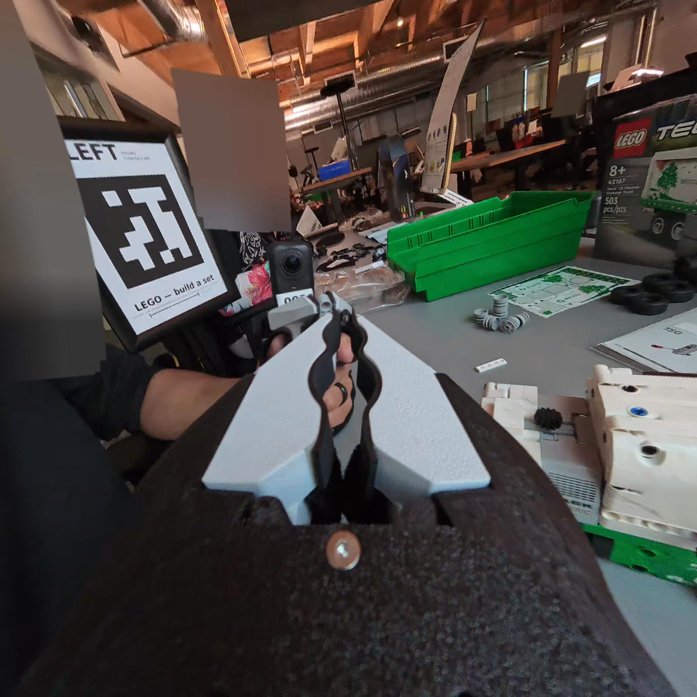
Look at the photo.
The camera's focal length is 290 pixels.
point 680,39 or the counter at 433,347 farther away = point 680,39
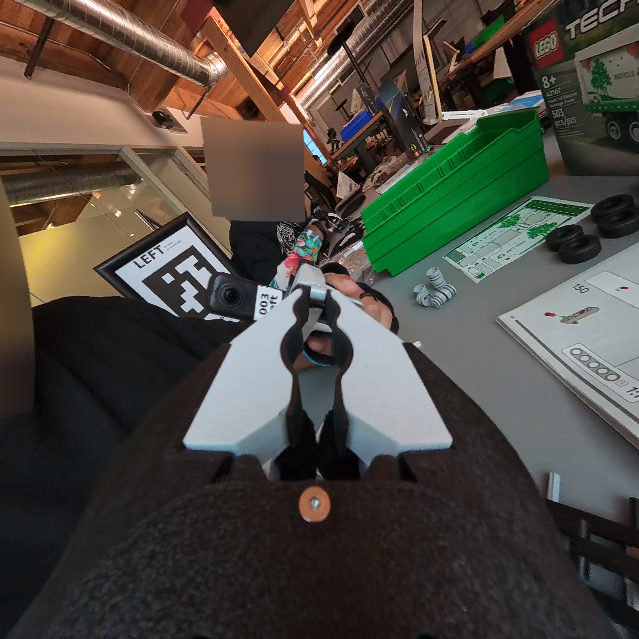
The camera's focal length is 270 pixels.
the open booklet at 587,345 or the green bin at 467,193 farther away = green bin
